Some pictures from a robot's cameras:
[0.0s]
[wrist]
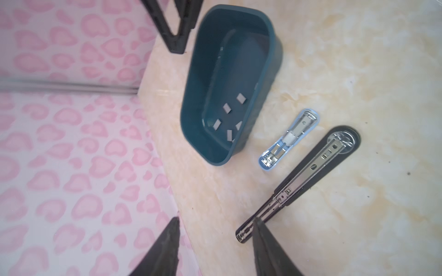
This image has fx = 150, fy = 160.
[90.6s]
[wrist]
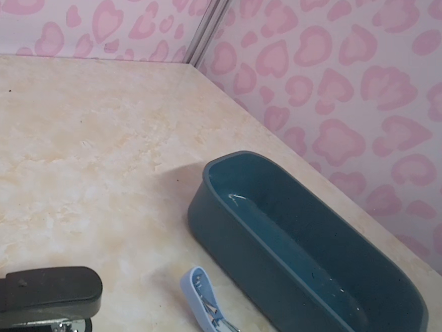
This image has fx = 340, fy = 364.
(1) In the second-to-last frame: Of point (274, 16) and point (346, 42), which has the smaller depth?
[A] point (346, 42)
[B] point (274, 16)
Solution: [A]
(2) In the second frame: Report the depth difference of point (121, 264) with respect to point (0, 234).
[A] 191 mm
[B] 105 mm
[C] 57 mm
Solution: [C]
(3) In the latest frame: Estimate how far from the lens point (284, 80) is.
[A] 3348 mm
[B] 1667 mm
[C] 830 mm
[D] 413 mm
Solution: [C]
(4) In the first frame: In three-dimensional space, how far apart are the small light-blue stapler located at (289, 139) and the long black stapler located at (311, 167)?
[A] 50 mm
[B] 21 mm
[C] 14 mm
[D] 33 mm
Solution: [A]
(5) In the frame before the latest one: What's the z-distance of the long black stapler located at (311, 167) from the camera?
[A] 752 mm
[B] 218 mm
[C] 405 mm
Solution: [B]
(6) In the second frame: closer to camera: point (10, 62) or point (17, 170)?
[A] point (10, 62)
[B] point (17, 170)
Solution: [B]
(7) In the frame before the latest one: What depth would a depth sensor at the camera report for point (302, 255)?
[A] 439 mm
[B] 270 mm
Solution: [B]
